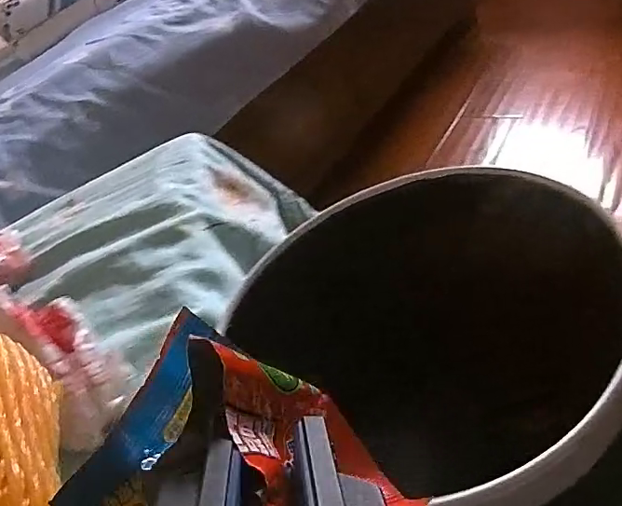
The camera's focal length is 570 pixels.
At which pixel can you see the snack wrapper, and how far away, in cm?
[250, 436], 11 centimeters
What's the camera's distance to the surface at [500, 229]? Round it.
30 centimeters
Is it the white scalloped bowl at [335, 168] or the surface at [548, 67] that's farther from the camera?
no white scalloped bowl in view
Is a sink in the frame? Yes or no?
no
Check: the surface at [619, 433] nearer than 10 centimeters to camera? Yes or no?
no
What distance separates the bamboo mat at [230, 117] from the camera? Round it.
not in frame
